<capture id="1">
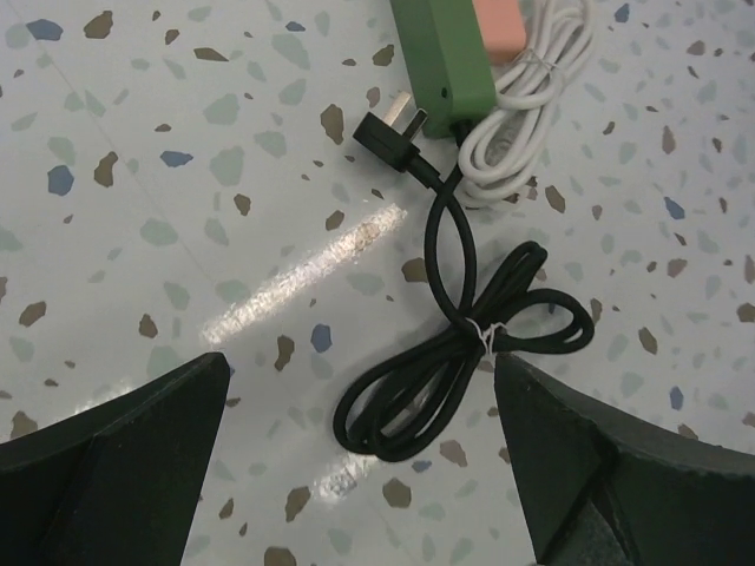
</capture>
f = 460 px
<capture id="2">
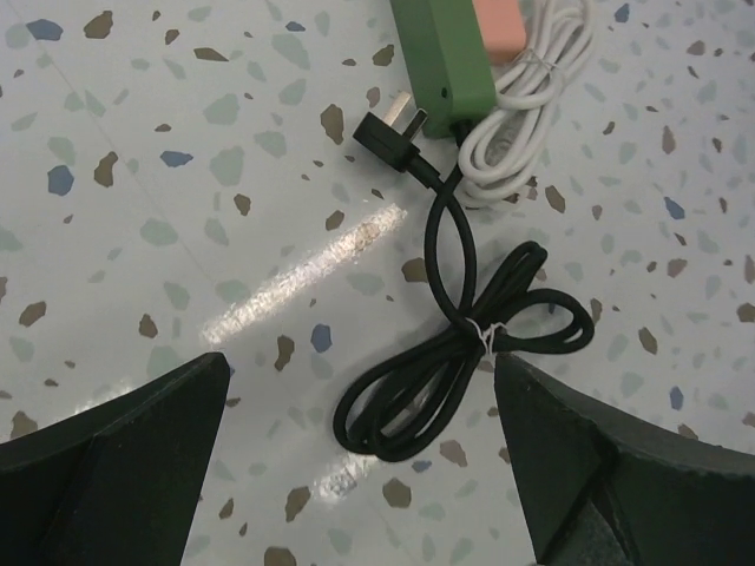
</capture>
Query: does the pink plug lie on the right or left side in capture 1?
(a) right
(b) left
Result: a
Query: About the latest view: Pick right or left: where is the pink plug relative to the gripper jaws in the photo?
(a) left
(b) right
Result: b
